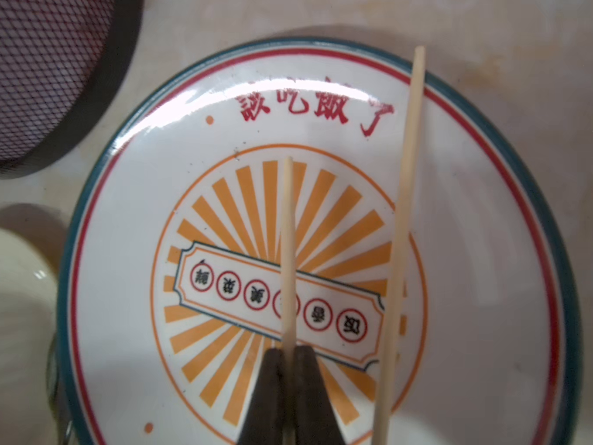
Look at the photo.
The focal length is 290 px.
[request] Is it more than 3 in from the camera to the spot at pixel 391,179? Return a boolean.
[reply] True
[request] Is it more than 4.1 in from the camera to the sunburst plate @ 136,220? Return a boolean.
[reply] True
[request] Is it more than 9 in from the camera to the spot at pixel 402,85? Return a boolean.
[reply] False
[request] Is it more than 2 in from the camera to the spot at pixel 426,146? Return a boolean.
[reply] True
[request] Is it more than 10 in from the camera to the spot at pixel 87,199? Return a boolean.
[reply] False
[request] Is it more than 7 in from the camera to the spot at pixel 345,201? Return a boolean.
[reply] False
